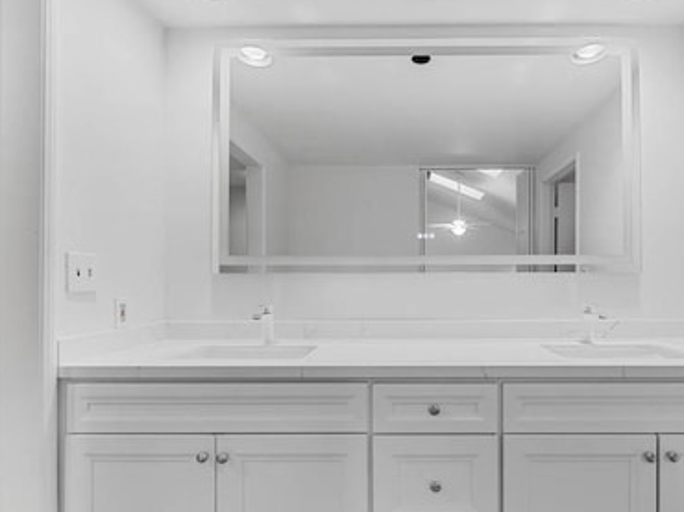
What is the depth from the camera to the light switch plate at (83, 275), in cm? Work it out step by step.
Edge pixels: (81, 253), (81, 294)
Physical size parallel to the image plane ≈ 12.1 cm
Size in the image = 294 − 253 = 41 px
Focal length ≈ 540 px
Depth = focal length × physical size / size in the image = 540 × 12.1 / 41 = 159.4 cm
